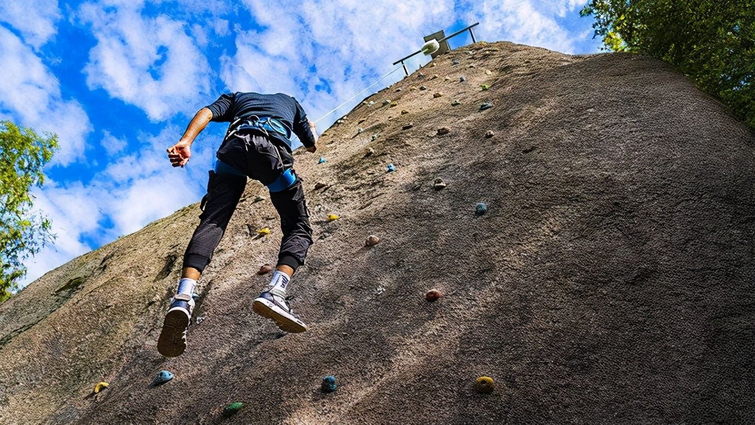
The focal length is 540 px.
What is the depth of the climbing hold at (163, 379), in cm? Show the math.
Edge pixels: (150, 384), (173, 373)
Physical span: about 24.1 cm
Span in the image = sqrt((173 - 150)^2 + (384 - 373)^2) = 25 px
Depth = focal length * physical span / span in the image = 540 * 24.1 / 25 = 520.6 cm
